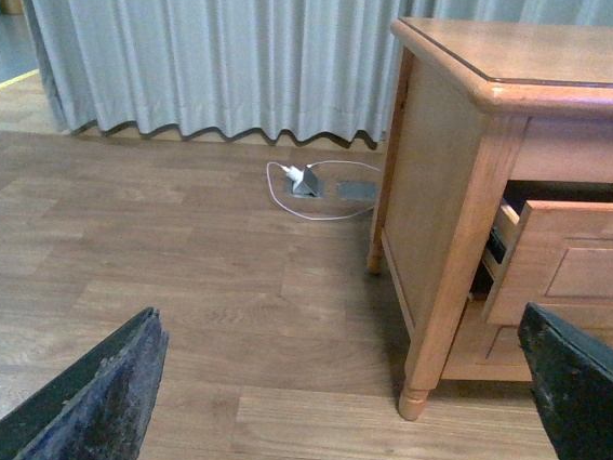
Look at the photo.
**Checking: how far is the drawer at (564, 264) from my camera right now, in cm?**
47.0 centimetres

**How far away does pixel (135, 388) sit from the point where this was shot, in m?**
0.082 metres

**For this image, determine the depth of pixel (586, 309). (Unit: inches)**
20.1 inches

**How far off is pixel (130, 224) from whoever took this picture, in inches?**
43.5 inches

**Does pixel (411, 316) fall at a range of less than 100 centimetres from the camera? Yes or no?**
yes

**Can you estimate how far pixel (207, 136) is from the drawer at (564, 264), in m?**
1.402 metres

